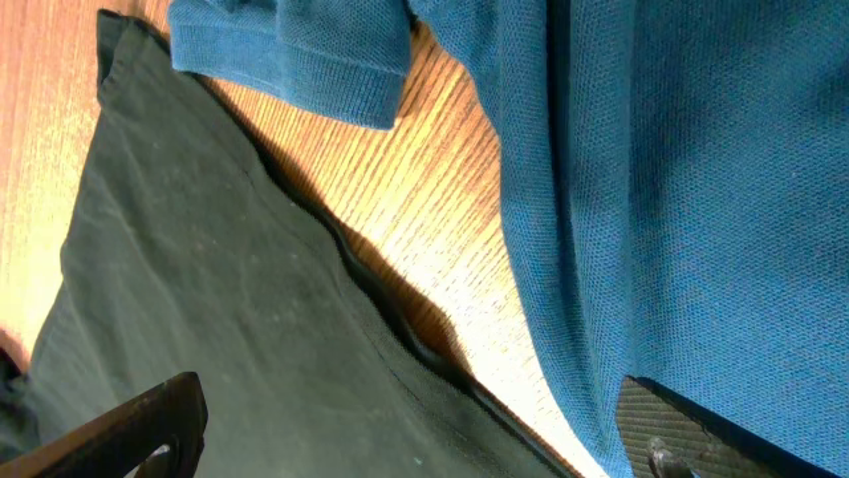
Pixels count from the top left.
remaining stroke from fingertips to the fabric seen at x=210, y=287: 126 mm
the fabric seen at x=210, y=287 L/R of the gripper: left
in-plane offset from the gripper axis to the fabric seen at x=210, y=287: 114 mm to the left; 49 mm down
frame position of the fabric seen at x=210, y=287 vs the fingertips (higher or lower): higher
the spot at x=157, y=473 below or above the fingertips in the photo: below
